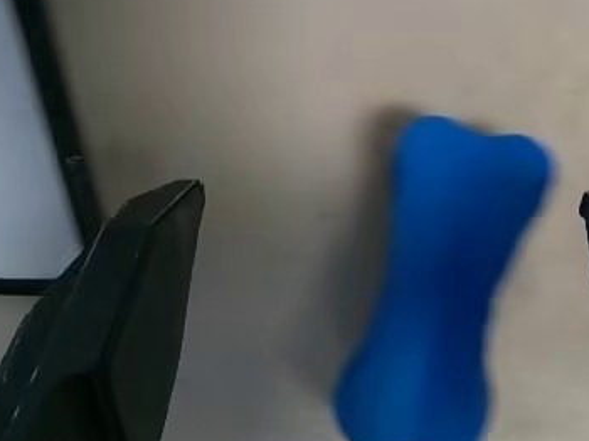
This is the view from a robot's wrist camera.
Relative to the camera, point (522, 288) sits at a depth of 13.4 cm.
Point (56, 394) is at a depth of 7.6 cm.
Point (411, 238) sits 12.9 cm from the camera.
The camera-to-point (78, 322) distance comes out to 8.3 cm.
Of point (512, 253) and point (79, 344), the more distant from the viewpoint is point (512, 253).
